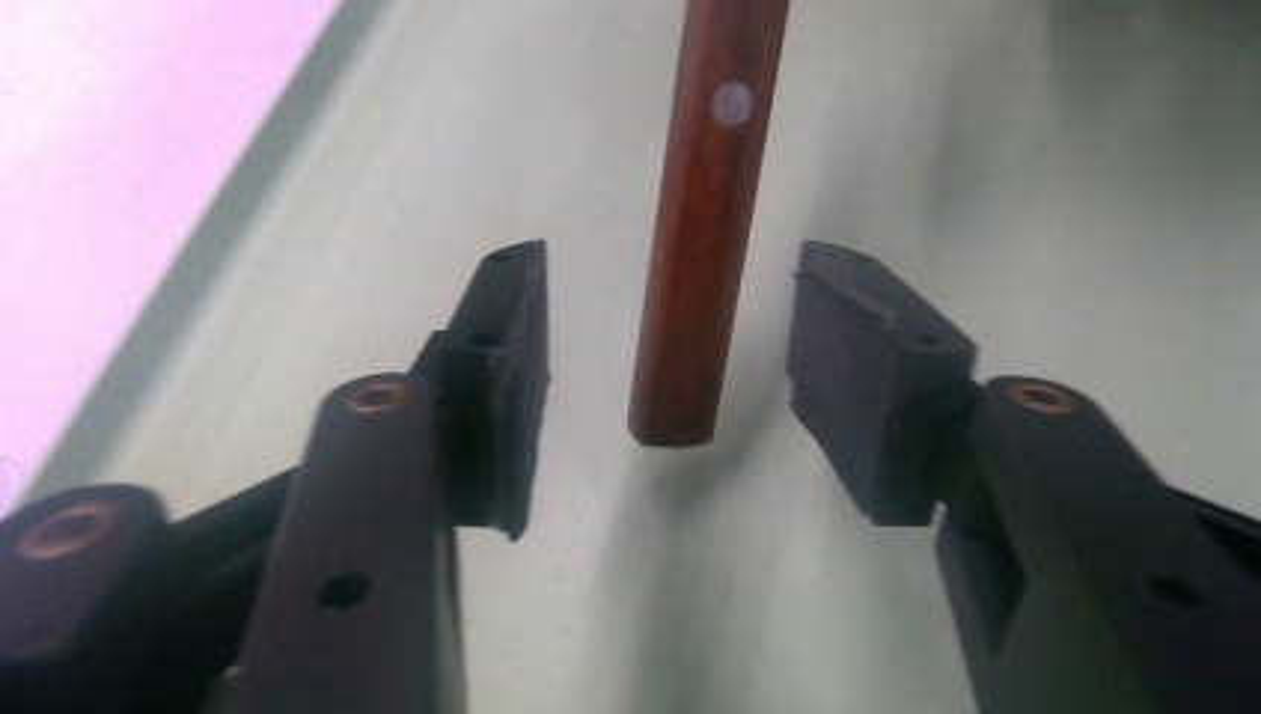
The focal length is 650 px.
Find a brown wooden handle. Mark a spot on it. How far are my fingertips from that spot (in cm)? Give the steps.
Where the fingertips would meet: pixel (659, 329), depth ≈ 10.8 cm
Brown wooden handle: pixel (688, 316), depth ≈ 9.4 cm
Ahead = object depth − fingertip depth = 9.4 − 10.8 = -1.4 cm
Right of the fingertips ≈ 0.4 cm
Down from the fingertips ≈ -0.1 cm
Distance = √(ahead² + right² + down²) = √((-1.4)² + 0.4² + (-0.1)²) = 1.5 cm
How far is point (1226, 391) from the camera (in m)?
0.123
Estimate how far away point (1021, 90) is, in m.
0.157
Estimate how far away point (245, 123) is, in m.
0.207
